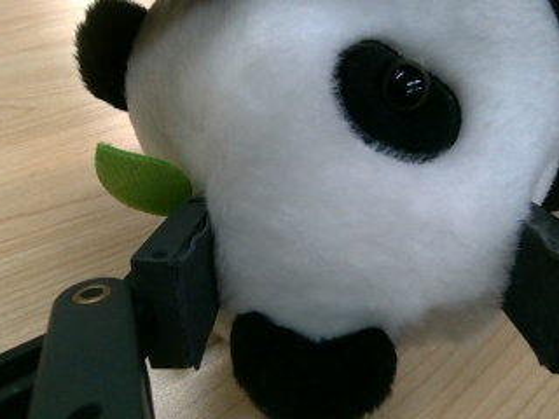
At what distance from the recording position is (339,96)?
78mm

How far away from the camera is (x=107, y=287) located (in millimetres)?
71

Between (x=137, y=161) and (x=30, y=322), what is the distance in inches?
3.04

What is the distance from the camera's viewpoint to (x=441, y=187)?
78mm

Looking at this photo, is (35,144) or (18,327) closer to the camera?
(18,327)

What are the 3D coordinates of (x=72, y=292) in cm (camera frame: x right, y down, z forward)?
(-3.7, 1.5, 7.1)

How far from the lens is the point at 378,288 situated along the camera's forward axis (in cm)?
8.1

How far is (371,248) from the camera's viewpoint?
0.079m

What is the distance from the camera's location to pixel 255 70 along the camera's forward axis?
8.0cm

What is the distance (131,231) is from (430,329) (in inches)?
4.58

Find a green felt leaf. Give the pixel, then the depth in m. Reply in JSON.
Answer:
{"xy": [140, 178], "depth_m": 0.094}

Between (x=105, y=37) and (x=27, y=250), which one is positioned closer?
(x=105, y=37)

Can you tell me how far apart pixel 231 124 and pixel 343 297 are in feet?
0.144

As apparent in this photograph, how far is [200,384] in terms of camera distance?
0.123 m

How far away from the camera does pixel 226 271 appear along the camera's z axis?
82 millimetres

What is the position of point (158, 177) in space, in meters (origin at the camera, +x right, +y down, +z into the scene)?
(-0.029, -0.008, 0.094)

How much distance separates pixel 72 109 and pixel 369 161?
16.9 cm
